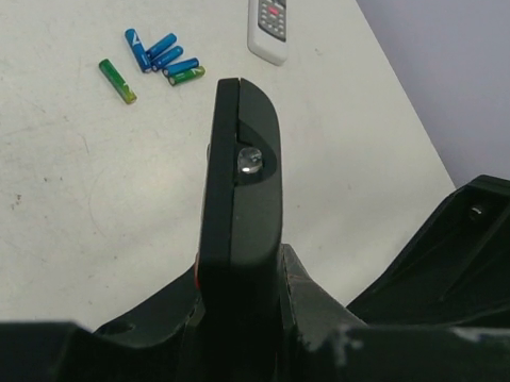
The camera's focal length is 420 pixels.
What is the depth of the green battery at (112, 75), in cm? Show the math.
Physical size ≈ 4.4 cm
Endpoints: (101, 61), (132, 101)
Size in pixels = √((132 - 101)² + (101 - 61)²) = 51 px
Depth = focal length · physical size / size in pixels = 420 · 4.4 / 51 = 36.2 cm
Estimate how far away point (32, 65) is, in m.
0.34
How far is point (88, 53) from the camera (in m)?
0.37
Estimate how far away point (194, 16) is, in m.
0.47
